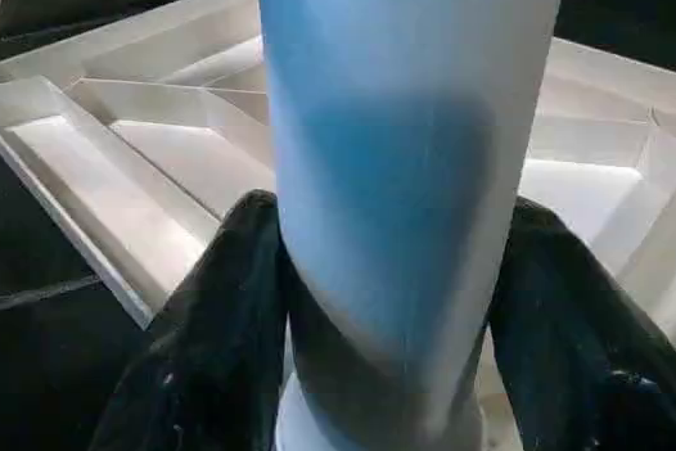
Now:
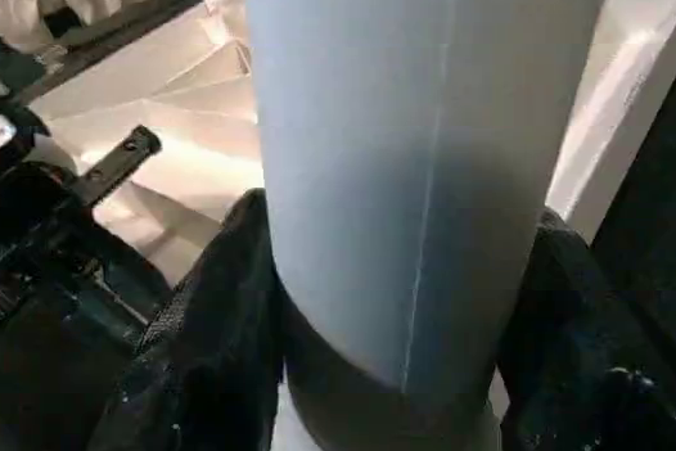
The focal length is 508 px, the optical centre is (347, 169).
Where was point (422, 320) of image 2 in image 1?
moved
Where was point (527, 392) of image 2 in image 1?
on the gripper
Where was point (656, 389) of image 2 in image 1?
on the gripper
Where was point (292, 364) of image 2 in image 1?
on the gripper
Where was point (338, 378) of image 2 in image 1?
on the gripper
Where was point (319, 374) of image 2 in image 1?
on the gripper
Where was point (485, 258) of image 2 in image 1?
on the gripper
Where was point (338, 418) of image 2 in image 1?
on the gripper
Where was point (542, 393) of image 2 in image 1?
on the gripper
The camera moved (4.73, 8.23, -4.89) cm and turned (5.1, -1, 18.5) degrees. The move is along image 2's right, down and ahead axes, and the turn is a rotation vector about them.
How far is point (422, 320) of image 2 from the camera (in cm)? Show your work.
Same point in image 1: it moved, so can't triangulate
Depth ≈ 6.4 cm
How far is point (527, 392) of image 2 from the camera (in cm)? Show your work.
Same point in image 1: it moves with the camera, so can't triangulate
Depth ≈ 7.2 cm
